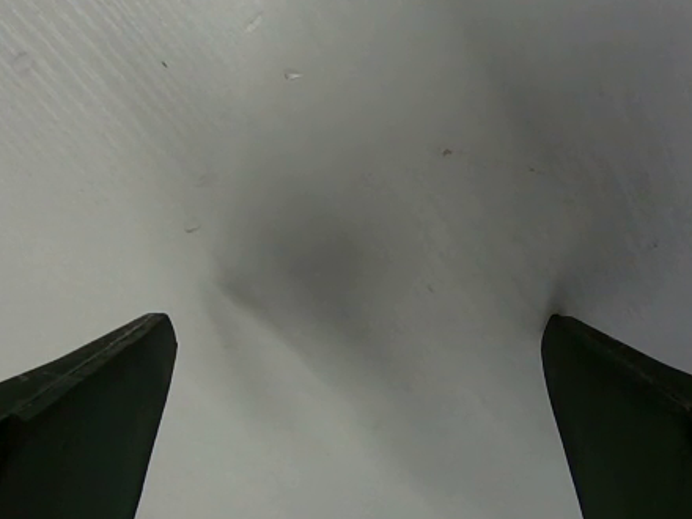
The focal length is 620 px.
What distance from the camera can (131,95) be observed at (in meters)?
0.136

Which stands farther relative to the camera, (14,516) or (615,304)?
(615,304)

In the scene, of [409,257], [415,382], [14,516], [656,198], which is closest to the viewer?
[14,516]

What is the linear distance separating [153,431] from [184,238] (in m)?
0.048

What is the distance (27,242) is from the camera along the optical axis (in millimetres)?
173

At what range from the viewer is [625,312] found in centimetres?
13.9

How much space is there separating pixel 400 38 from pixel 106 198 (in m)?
0.086

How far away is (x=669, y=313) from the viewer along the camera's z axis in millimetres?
136

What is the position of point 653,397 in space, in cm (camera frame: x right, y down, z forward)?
(4.6, 2.1, 9.2)

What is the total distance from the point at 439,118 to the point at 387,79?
0.013m

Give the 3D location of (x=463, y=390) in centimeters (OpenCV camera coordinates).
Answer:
(3.1, 3.5, 16.6)

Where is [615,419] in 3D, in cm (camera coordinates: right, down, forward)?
(4.6, 2.7, 10.5)

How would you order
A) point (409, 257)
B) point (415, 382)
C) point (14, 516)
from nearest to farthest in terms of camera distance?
point (14, 516), point (409, 257), point (415, 382)

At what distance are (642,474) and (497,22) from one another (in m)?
0.079

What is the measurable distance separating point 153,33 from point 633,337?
12.5 centimetres

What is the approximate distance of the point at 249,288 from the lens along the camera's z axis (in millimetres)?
163

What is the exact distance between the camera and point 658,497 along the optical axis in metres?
0.091

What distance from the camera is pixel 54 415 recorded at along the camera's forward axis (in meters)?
0.094

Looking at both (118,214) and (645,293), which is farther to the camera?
(118,214)

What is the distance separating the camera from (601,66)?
109 millimetres

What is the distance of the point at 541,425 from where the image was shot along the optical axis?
16.7 centimetres

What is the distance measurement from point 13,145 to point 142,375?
70 mm
